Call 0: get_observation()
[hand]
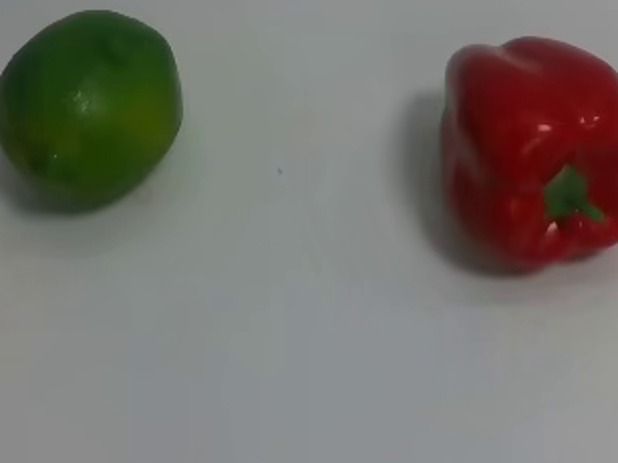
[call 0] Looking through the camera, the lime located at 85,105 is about 448 millimeters away.
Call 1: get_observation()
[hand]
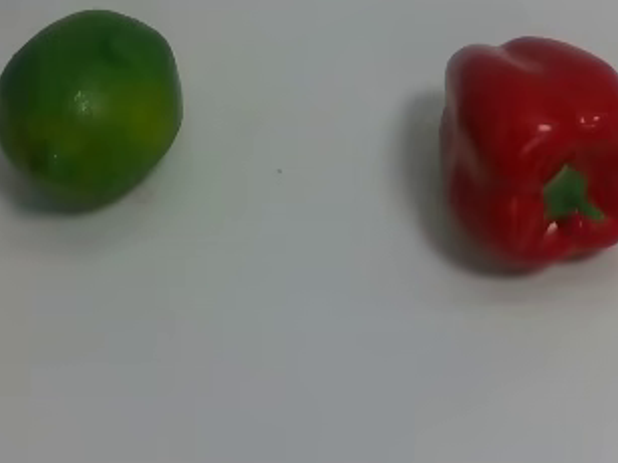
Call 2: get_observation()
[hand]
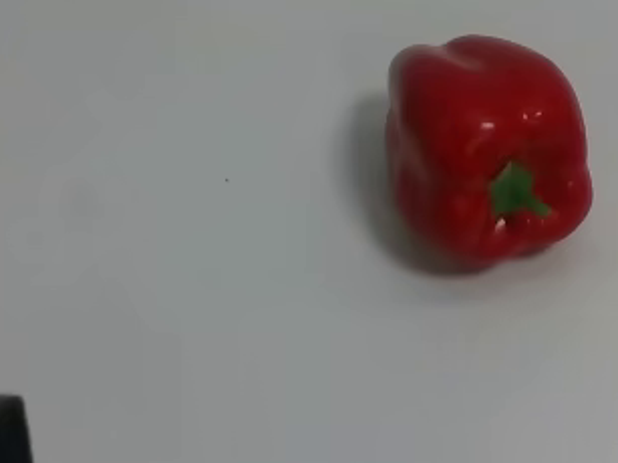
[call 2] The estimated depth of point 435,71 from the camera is 451 millimeters.
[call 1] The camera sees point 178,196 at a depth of 494 millimeters.
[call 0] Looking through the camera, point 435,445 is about 419 millimeters away.
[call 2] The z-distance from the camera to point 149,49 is 547 millimeters.
